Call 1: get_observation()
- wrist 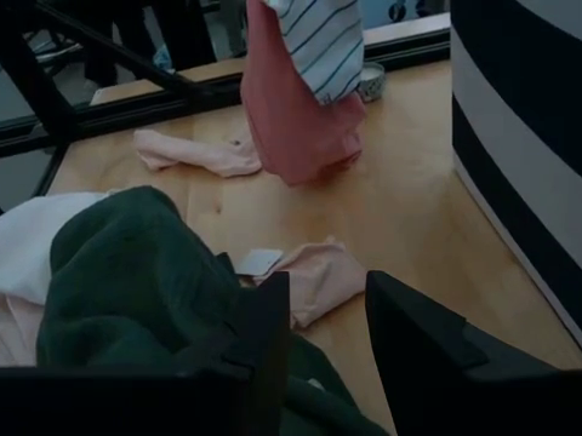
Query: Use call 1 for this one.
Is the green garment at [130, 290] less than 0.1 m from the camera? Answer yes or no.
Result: No
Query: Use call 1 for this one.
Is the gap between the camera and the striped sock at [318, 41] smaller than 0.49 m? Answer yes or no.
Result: Yes
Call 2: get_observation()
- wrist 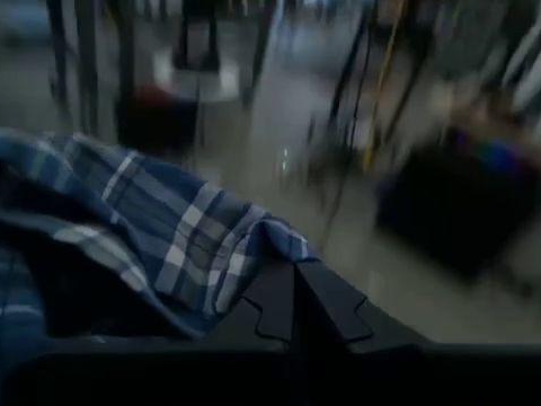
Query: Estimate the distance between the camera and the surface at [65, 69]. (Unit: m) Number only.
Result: 2.227
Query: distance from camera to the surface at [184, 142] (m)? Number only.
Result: 2.076
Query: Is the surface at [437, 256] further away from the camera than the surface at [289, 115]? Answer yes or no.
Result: No
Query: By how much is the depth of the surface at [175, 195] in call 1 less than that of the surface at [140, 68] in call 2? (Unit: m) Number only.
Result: 1.587
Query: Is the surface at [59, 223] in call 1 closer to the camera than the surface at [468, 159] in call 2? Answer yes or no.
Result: Yes
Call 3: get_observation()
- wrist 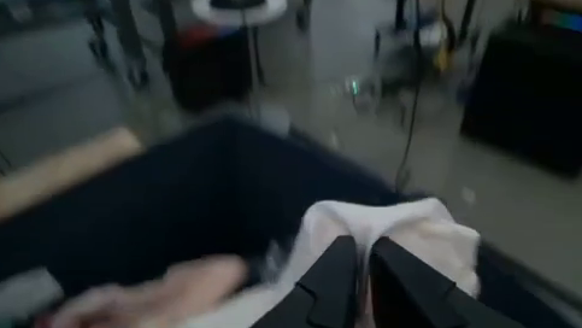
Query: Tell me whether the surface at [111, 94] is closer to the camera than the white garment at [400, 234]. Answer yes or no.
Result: No
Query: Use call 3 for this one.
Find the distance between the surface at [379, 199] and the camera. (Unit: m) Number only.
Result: 0.315
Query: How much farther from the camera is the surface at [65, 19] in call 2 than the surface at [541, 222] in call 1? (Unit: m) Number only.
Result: 1.789
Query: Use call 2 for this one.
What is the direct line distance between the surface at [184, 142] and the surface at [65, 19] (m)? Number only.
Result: 0.997
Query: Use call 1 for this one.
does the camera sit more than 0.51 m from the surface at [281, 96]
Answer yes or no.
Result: No
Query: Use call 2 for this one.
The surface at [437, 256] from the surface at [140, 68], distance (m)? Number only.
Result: 1.968
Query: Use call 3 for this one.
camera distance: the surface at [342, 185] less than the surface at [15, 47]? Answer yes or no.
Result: Yes
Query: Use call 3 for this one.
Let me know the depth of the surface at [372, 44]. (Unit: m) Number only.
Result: 2.769
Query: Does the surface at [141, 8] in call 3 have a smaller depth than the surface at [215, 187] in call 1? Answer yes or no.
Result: No
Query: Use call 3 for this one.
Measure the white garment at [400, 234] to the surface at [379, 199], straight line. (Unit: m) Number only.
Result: 0.215
